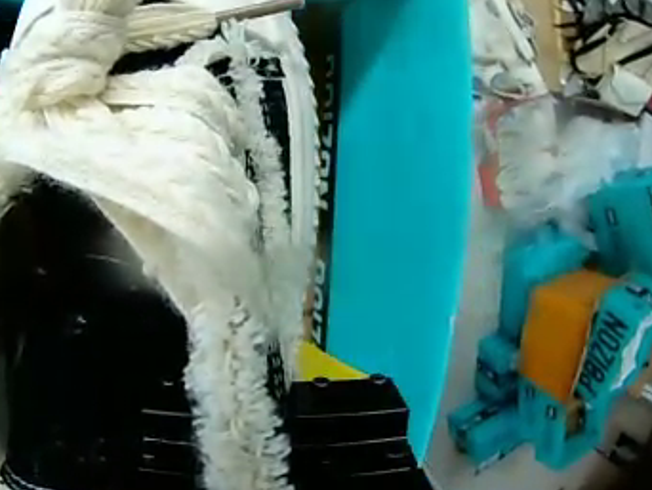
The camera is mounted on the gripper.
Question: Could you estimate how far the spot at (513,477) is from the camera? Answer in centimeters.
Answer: 164.5 cm from the camera.

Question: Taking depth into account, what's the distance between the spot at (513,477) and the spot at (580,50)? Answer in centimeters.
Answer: I'd say 191.1 cm.

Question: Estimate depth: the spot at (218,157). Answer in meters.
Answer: Approximately 0.065 m.

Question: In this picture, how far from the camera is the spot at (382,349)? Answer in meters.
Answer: It's roughly 0.238 m from the lens.

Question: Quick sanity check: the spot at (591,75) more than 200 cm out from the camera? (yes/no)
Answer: No.

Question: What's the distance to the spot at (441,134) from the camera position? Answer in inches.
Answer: Its depth is about 7.0 in.

